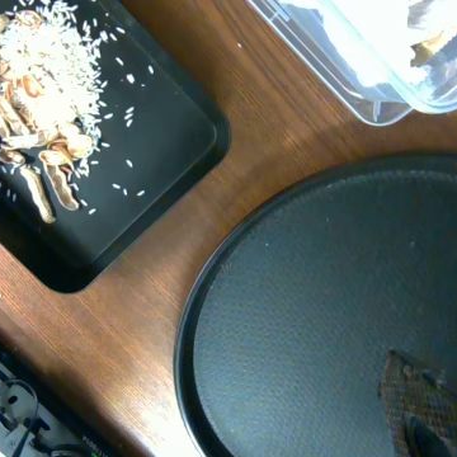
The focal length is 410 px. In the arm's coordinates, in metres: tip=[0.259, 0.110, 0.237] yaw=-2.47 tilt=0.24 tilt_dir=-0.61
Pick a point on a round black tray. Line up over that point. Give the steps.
Round black tray: pixel (415, 254)
Where the gripper would land: (205, 204)
Error right in the picture ≈ 0.170 m
Error up in the picture ≈ -0.037 m
Picture right, in the arm's axes = (cos(yaw), sin(yaw)) = (cos(-2.47), sin(-2.47)) = (-0.783, -0.622)
Picture up, in the arm's axes = (-sin(yaw), cos(yaw)) = (0.622, -0.783)
Move = error right · picture right + error up · picture up = 0.170 · (-0.783, -0.622) + (-0.037) · (0.622, -0.783) = (-0.156, -0.077) m
New position = tip + move = (0.259, 0.110) + (-0.156, -0.077) = (0.103, 0.033) m
Length of the move = √((-0.156)² + (-0.077)²) = 0.174 m
Lined up before moving (within 0.02 m)? 0.174 ≥ 0.02, so no
